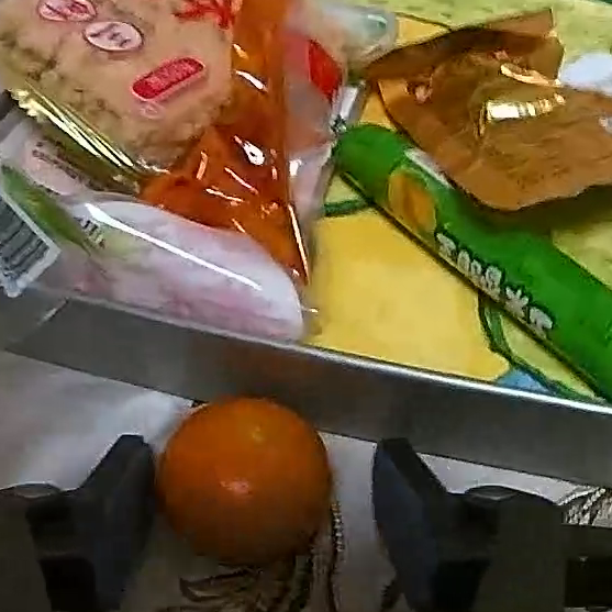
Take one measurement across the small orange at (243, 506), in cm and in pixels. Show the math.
Real span ≈ 3.1 cm
Edges: (240, 565), (249, 397)
Apparent span = sqrt((249 - 240)^2 + (565 - 397)^2) = 168 px
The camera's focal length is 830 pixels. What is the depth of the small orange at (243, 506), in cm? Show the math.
Distance from the camera = focal length * real span / apparent span = 830 * 3.1 / 168 = 15.3 cm
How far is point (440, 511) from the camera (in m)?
0.102
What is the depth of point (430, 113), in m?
0.220
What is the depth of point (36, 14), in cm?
21.0
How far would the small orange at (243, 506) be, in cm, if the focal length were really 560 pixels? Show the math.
Distance from the camera = focal length * real span / apparent span = 560 * 3.1 / 168 = 10.3 cm
